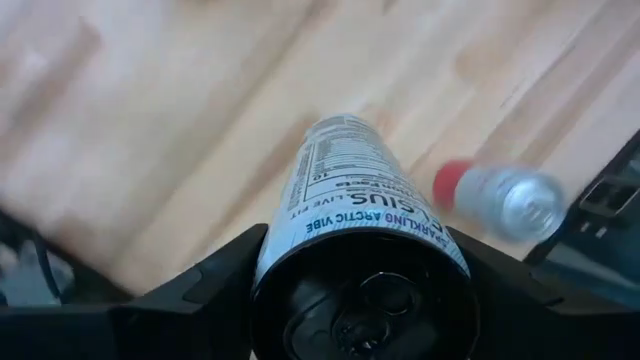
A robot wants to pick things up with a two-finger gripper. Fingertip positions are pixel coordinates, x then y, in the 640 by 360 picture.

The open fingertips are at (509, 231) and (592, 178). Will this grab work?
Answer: No

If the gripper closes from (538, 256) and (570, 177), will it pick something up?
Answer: No

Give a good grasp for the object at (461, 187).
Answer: [[490, 248], [524, 157]]

